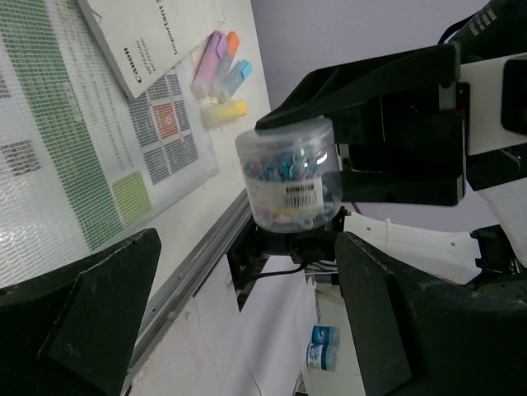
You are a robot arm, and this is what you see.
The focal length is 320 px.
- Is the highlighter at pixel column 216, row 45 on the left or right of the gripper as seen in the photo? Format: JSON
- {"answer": "left"}
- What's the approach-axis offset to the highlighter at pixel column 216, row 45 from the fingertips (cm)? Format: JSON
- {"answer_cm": 35}
